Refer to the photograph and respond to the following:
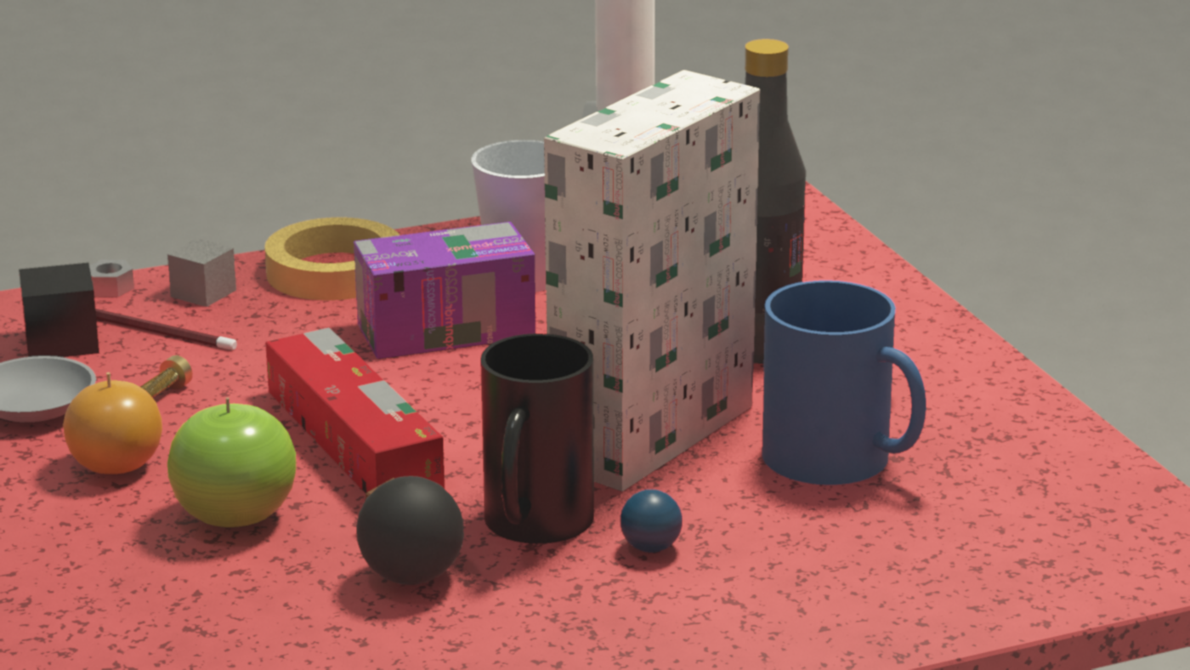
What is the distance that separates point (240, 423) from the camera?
1.750 meters

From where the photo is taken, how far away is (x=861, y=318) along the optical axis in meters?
1.858

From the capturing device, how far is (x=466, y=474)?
184.4cm

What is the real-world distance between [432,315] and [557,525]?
29.6 centimetres

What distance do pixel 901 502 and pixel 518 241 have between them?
1.249 feet

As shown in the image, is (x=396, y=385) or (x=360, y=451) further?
(x=396, y=385)

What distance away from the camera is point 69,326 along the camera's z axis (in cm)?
200.0

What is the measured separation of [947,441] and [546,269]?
0.309 m

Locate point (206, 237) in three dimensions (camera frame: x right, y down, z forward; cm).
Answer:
(-56.8, -14.2, 403.3)

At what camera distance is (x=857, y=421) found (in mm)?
1812

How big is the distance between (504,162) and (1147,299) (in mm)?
1894

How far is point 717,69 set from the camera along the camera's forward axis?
467.6 cm

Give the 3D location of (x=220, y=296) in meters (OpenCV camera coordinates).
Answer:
(-0.284, -0.029, 2.098)

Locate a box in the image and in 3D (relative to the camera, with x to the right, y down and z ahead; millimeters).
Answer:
[657,264], at (40, -45, 1783)

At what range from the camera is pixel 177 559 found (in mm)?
1743

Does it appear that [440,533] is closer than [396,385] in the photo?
Yes

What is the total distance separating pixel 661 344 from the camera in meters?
1.813
